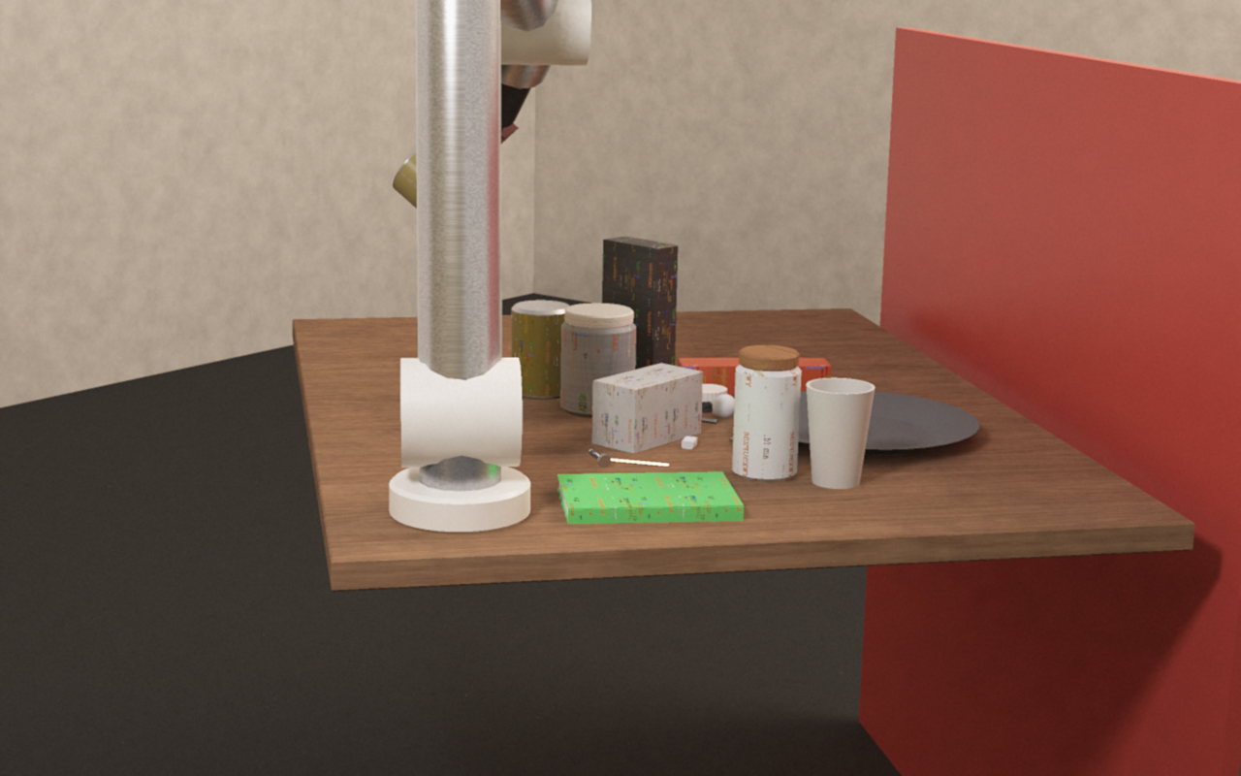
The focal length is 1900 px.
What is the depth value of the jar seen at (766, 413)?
1.95 meters
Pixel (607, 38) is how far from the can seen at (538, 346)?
4.10 meters
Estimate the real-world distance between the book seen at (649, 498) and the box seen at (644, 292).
0.50 meters
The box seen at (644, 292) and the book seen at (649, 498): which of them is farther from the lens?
the box
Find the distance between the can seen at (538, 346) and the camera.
2.29 meters
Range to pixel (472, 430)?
1.78 meters
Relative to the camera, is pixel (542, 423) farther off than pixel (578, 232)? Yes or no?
no
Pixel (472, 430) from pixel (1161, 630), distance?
0.81 meters
